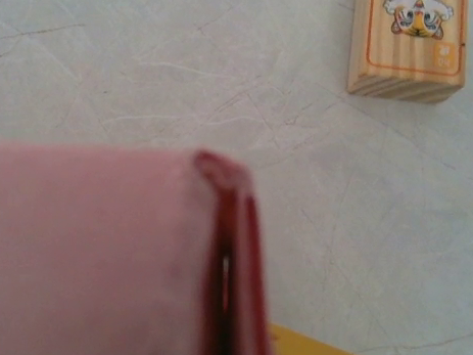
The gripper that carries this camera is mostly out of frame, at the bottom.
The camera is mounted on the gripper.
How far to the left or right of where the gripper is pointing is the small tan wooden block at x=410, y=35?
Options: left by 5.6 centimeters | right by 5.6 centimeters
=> right by 5.6 centimeters
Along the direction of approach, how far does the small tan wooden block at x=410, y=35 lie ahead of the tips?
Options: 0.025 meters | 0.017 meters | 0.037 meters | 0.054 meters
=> 0.054 meters
